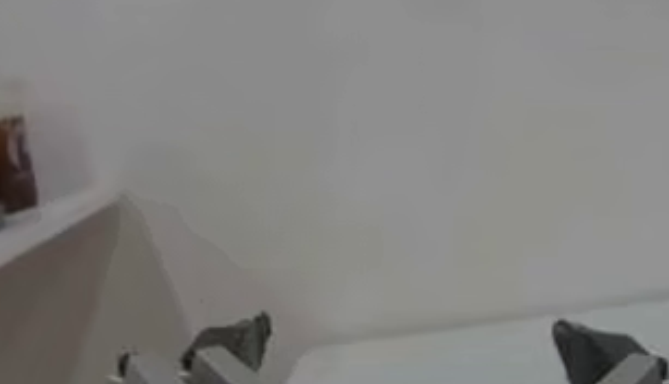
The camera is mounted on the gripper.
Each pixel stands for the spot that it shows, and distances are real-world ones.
Give an estimate of the distance between pixel x=140, y=232 and pixel x=654, y=214. Reply in plain English.
I'd say 53.6 cm.
Where along the depth axis is pixel x=473, y=22, counting from the camera? Reply in plain English.
It's roughly 67.7 cm from the lens.
Measure how far pixel x=600, y=201 and pixel x=162, y=108 are from each other. Reply in plain English.
It's about 45.6 cm.
Estimate depth: pixel x=600, y=201. Reply in plain English.
The depth is 69.2 cm.
Give the depth of pixel x=140, y=232 relative to the camera. Reply in plain English.
79.9 cm.
For this image, determine the depth of pixel x=166, y=77. Reply in plain English.
Pixel x=166, y=77 sits about 75.1 cm away.
Give me the range from the camera to pixel x=399, y=236. Reply in plain English.
74.1 cm or so.
